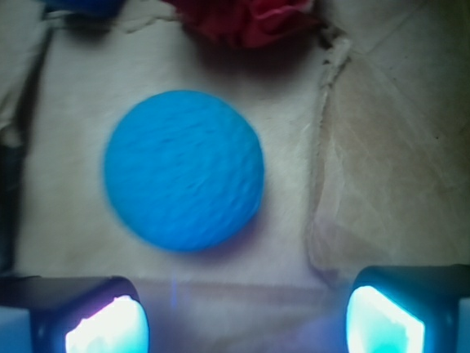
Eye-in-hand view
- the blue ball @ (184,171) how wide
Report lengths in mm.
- 38 millimetres
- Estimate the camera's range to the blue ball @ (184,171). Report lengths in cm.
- 6.1 centimetres
